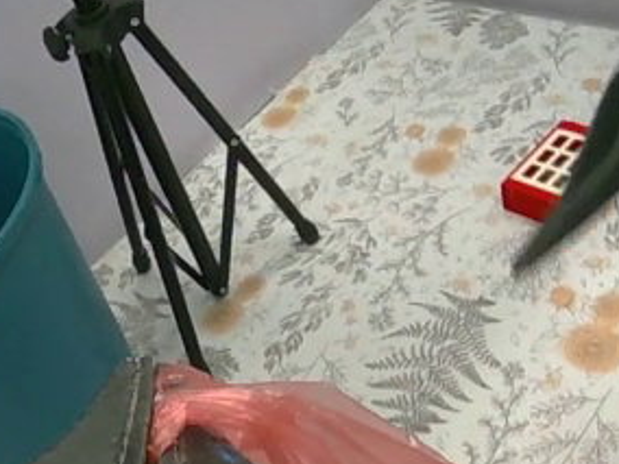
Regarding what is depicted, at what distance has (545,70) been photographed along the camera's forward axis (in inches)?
36.94

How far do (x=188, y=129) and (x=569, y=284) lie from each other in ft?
1.44

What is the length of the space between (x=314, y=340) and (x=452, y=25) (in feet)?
1.52

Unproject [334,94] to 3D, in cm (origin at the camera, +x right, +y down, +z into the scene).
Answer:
(2.5, -15.5, 100.1)

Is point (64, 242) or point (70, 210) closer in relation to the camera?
point (64, 242)

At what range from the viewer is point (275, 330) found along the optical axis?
77.0cm

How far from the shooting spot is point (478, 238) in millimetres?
796

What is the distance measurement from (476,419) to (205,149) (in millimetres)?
466

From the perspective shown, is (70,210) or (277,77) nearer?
(70,210)

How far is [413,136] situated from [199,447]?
834 mm

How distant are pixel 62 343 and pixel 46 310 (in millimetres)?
36

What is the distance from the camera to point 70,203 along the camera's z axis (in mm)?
861

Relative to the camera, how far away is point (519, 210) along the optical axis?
0.80 metres

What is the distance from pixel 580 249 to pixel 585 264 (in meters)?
0.02

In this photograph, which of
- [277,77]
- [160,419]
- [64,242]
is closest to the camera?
[160,419]

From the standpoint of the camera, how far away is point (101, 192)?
889 millimetres

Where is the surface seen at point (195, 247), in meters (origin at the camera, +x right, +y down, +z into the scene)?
(-0.103, 0.014, 0.765)

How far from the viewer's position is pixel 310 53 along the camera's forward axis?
107.8 centimetres

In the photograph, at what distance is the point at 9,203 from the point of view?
669 millimetres

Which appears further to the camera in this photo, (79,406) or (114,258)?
(114,258)

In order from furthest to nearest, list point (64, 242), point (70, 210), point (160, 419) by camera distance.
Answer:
point (70, 210)
point (64, 242)
point (160, 419)

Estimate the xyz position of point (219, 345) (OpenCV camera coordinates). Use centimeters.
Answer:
(-8.3, 10.3, 77.4)

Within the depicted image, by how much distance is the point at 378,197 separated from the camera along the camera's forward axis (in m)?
0.86
